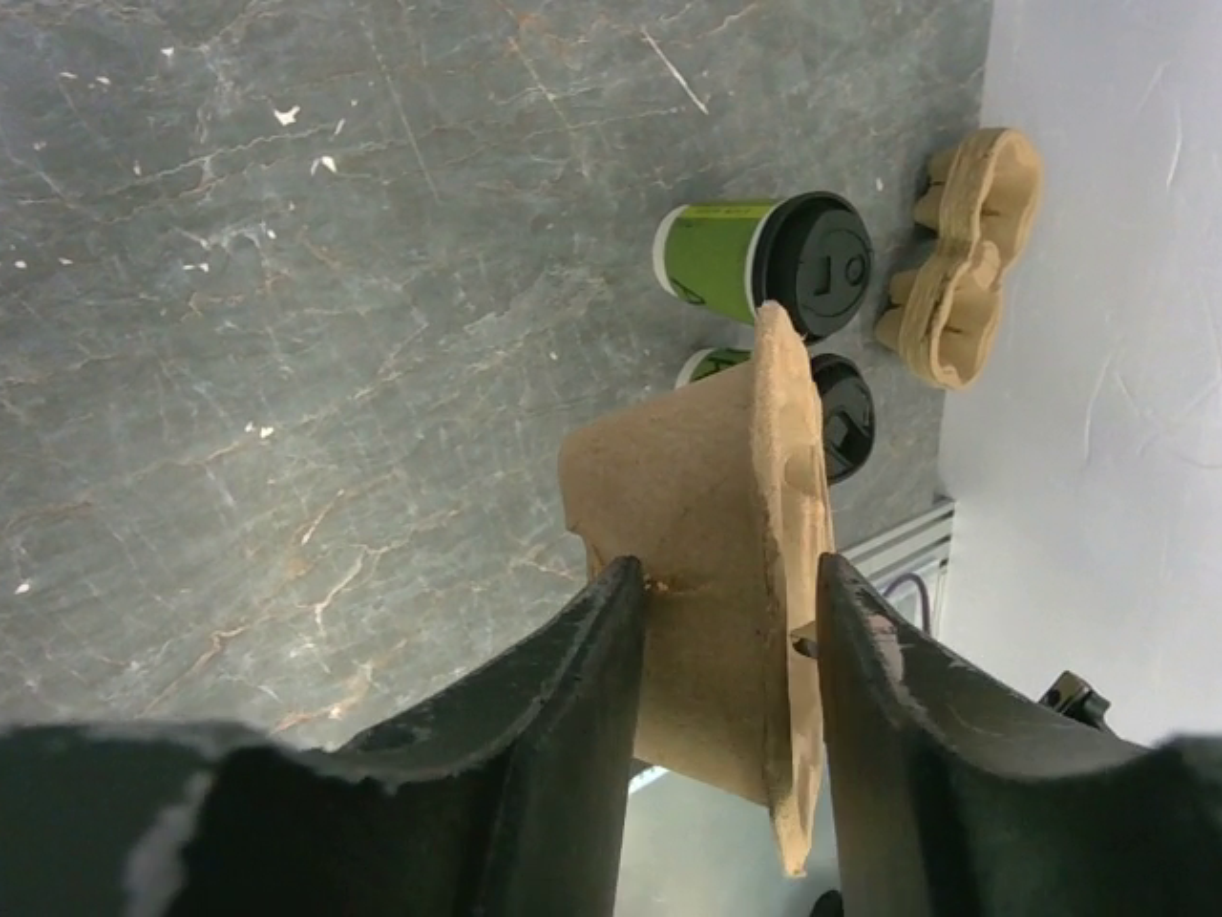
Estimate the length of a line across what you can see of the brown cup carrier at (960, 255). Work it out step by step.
Actual span ≈ 20.9 cm
Opposite edges: (921, 377), (1002, 128)
Span in the image = √((1002 - 921)² + (377 - 128)²) = 262 px
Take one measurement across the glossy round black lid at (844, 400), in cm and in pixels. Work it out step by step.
Actual span ≈ 7.9 cm
Opposite edges: (838, 356), (855, 473)
Span in the image = √((855 - 838)² + (473 - 356)²) = 118 px
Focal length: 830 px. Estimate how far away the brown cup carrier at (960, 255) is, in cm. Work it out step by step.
Distance = focal length · actual span / span in the image = 830 · 20.9 / 262 = 66.2 cm
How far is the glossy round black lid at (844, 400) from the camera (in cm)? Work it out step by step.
Distance = focal length · actual span / span in the image = 830 · 7.9 / 118 = 55.6 cm
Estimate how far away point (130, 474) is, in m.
0.36
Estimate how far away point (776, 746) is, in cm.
14.2
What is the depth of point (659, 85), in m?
0.50
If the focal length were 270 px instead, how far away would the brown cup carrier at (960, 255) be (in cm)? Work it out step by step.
Distance = focal length · actual span / span in the image = 270 · 20.9 / 262 = 21.5 cm
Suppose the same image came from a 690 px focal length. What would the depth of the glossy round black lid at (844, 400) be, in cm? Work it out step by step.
Distance = focal length · actual span / span in the image = 690 · 7.9 / 118 = 46.2 cm
